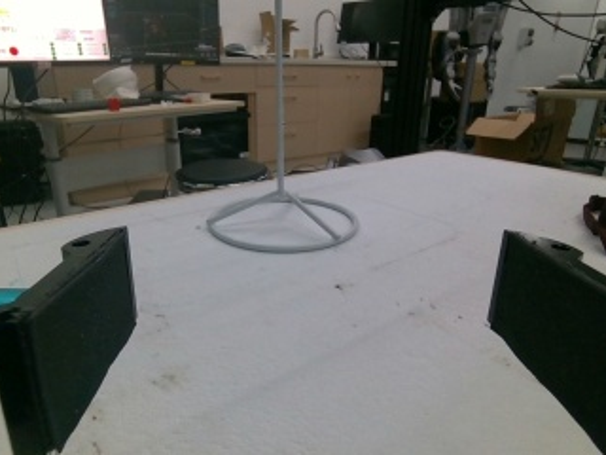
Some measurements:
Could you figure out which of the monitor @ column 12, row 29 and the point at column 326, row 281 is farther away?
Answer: The monitor @ column 12, row 29
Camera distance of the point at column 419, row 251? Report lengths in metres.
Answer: 0.336 m
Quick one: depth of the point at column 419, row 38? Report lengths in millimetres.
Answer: 1447 mm
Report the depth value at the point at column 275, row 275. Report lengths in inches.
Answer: 11.4 in
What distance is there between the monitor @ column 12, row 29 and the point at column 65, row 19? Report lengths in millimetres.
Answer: 191 mm
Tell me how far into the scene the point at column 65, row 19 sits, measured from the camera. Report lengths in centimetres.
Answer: 146.0 cm
